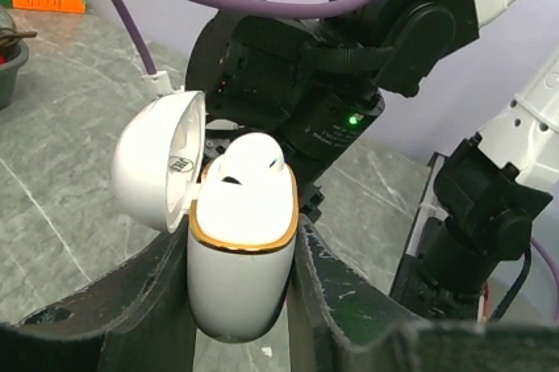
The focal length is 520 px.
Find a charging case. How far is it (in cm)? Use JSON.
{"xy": [241, 208], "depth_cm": 10.8}
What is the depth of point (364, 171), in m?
0.67
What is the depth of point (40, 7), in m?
0.81
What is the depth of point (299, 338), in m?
0.10
